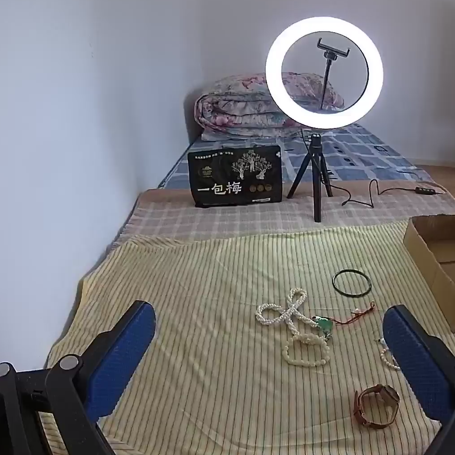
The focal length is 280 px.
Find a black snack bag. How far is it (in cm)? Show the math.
Position in the image: (229, 175)
Edges: (189, 179), (281, 173)
Span in the image = sqrt((281 - 189)**2 + (179 - 173)**2) = 92 px
Real span ~ 23.3 cm
Distance = focal length * real span / span in the image = 280 * 23.3 / 92 = 70.9 cm
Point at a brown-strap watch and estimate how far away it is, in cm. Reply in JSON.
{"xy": [388, 395], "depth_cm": 27.4}
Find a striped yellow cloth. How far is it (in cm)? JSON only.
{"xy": [214, 399], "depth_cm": 29.1}
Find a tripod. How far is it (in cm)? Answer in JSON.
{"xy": [313, 157], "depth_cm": 63.0}
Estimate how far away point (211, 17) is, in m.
1.331
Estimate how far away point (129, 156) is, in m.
0.675
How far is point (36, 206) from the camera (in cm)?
32.6
